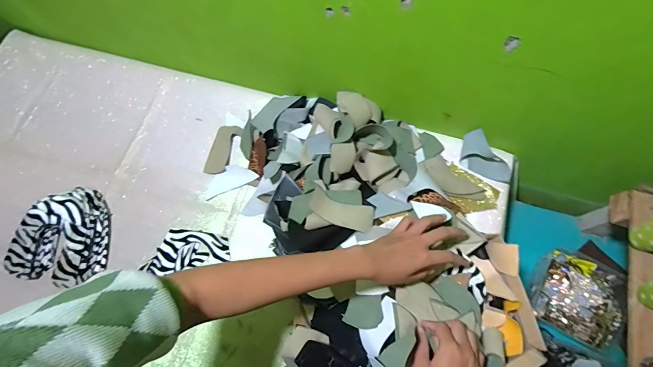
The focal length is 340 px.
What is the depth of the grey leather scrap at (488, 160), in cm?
66.4
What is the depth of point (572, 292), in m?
0.66
